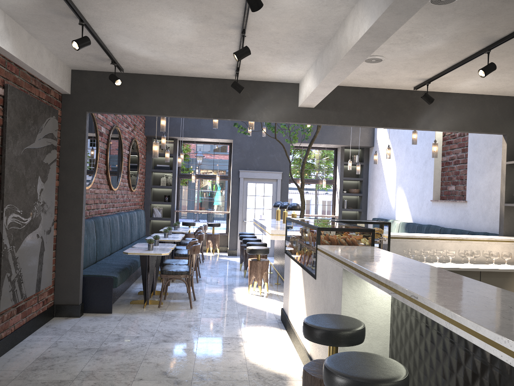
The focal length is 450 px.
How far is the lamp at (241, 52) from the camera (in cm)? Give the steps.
Opposite edges: (234, 58), (249, 48)
Physical span ≈ 15.3 cm
Apparent span = √((249 − 234)² + (58 − 48)²) = 18 px
Depth = focal length × physical span ÷ apparent span = 450 × 15.3 ÷ 18 = 382.5 cm
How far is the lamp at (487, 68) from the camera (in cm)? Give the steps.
Opposite edges: (490, 52), (478, 74)
Physical span ≈ 23.5 cm
Apparent span = √((490 − 478)² + (74 − 52)²) = 25 px
Depth = focal length × physical span ÷ apparent span = 450 × 23.5 ÷ 25 = 423.0 cm
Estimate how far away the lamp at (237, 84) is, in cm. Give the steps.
Opposite edges: (236, 74), (242, 90)
Physical span ≈ 19.5 cm
Apparent span = √((242 − 236)² + (90 − 74)²) = 17 px
Depth = focal length × physical span ÷ apparent span = 450 × 19.5 ÷ 17 = 516.2 cm
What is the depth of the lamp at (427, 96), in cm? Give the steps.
Opposite edges: (426, 83), (433, 102)
Physical span ≈ 23.3 cm
Apparent span = √((433 − 426)² + (102 − 83)²) = 20 px
Depth = focal length × physical span ÷ apparent span = 450 × 23.3 ÷ 20 = 524.2 cm
